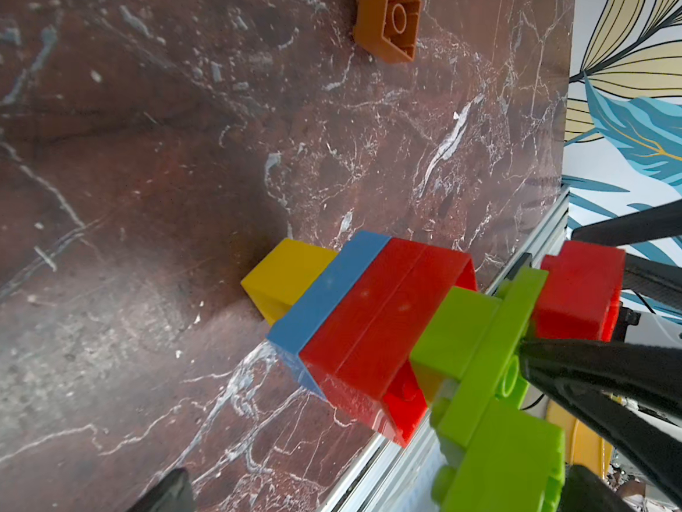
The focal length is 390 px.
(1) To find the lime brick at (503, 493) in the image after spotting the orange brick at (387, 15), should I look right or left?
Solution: Right
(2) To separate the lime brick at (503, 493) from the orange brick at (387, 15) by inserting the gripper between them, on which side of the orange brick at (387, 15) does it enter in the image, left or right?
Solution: Right
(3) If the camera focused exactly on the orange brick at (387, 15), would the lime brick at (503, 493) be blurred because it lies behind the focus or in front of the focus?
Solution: In front of the focus
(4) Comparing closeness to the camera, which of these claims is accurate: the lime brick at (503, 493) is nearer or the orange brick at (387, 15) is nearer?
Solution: The lime brick is nearer
